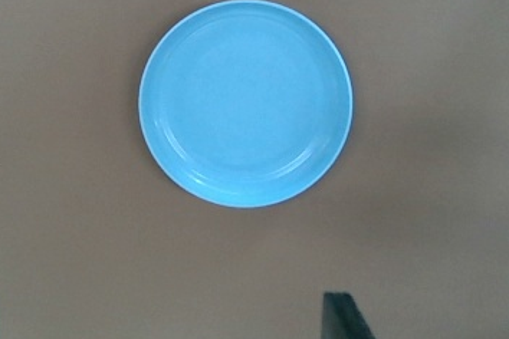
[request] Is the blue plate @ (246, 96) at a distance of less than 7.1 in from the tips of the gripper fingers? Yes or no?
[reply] no
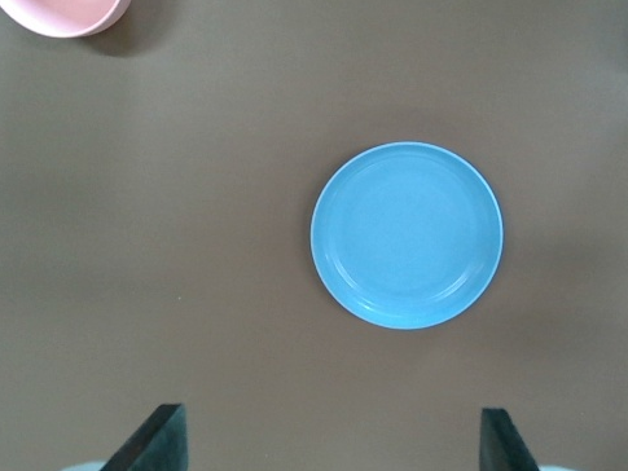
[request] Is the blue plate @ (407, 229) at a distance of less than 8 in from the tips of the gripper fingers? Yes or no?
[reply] no
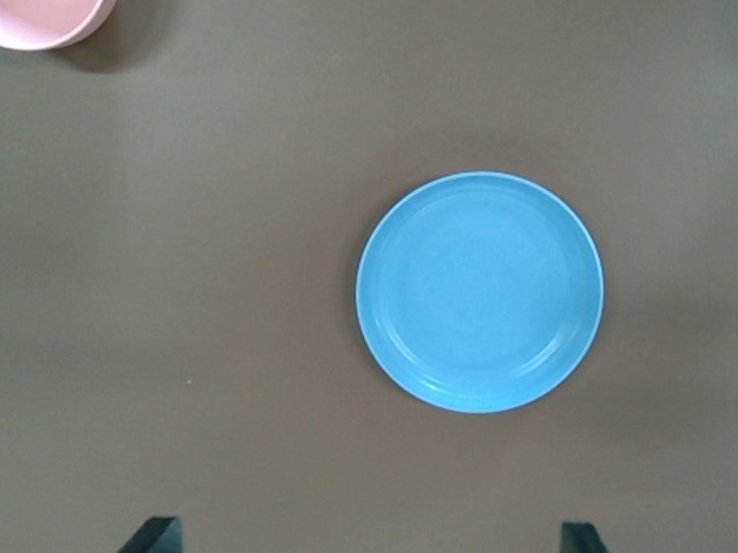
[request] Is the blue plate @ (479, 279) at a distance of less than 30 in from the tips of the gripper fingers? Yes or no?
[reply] yes
